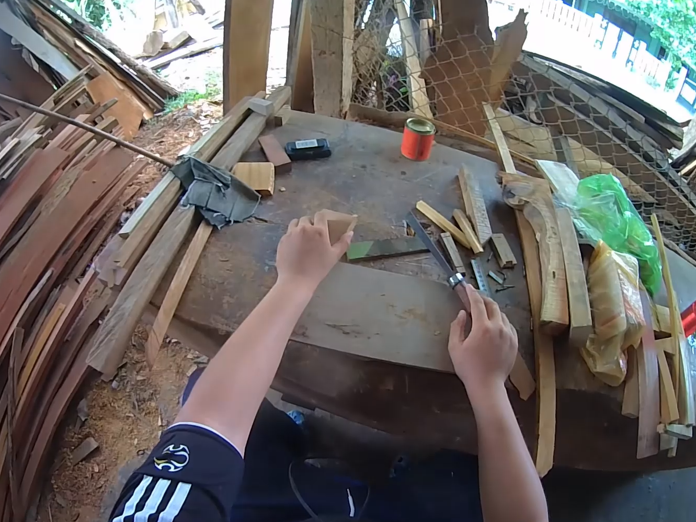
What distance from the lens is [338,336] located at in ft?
1.50

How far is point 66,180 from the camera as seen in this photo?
3.861 feet

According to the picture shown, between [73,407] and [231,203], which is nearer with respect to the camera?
[231,203]

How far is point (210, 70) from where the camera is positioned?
2.92m

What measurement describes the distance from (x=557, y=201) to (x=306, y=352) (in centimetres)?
72.3

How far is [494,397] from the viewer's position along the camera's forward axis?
1.233ft

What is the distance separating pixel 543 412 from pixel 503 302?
0.706ft

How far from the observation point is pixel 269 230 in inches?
23.65

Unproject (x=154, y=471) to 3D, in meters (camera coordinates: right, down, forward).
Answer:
(-0.166, 0.188, 0.200)

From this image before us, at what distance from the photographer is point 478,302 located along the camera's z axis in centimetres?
43.9

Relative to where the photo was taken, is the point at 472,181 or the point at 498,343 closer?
the point at 498,343

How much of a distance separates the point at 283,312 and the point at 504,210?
558 mm

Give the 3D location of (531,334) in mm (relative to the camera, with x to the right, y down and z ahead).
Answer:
(334, 133, 502)

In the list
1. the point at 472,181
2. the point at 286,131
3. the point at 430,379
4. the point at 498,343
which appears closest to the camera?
the point at 498,343

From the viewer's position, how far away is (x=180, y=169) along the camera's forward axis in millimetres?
633

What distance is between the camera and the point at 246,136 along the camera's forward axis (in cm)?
73.2

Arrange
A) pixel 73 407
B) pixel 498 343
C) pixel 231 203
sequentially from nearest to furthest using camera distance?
pixel 498 343, pixel 231 203, pixel 73 407

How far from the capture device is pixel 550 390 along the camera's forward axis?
1.366 ft

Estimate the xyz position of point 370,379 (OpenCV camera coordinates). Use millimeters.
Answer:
(35, 179, 463)

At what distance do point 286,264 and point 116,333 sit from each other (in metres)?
0.30

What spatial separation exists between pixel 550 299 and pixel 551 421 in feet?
0.66

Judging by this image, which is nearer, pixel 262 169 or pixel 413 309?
pixel 413 309

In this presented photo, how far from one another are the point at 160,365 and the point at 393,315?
112.4 centimetres
